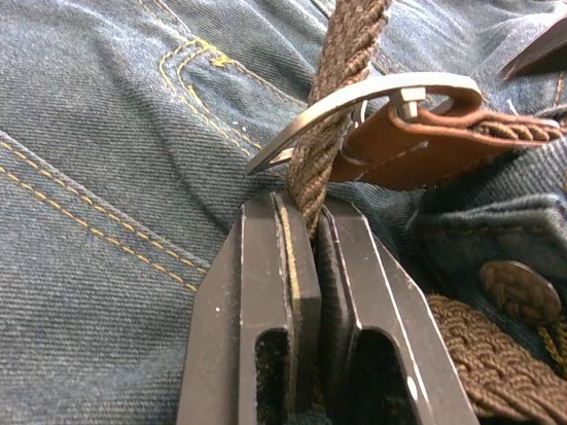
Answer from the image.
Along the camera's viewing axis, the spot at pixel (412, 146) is eight centimetres out.
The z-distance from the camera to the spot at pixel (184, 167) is eleven centimetres.
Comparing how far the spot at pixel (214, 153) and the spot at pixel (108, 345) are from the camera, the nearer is the spot at pixel (108, 345).
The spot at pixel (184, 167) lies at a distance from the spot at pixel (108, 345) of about five centimetres.
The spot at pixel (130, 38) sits fourteen centimetres from the camera.
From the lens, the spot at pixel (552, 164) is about seven centimetres away.
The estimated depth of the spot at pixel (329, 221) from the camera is seven centimetres.
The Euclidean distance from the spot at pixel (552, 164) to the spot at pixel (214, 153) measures eight centimetres.
